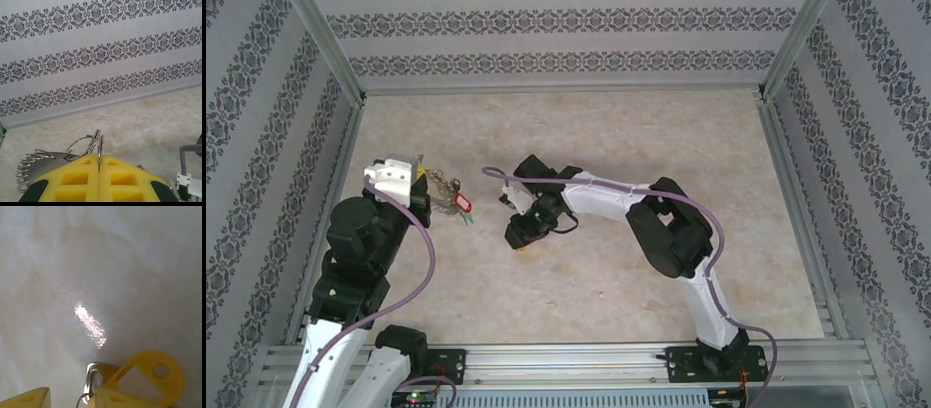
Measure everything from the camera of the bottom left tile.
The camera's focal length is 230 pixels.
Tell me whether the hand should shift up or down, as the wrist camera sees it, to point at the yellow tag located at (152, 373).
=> up
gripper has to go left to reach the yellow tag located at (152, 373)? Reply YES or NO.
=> NO
